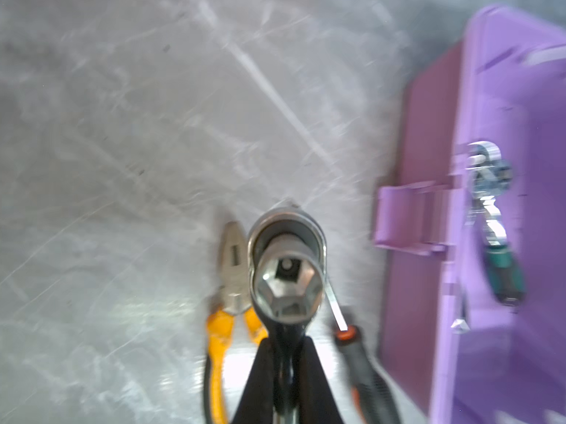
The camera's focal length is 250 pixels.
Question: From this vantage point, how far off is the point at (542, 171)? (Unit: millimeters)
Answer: 233 mm.

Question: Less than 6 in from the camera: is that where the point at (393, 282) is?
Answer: No.

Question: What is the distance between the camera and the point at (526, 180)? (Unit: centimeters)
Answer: 24.4 cm.

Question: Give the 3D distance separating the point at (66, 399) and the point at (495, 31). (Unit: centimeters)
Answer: 37.7 cm.

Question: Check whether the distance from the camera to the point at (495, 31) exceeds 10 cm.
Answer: Yes.

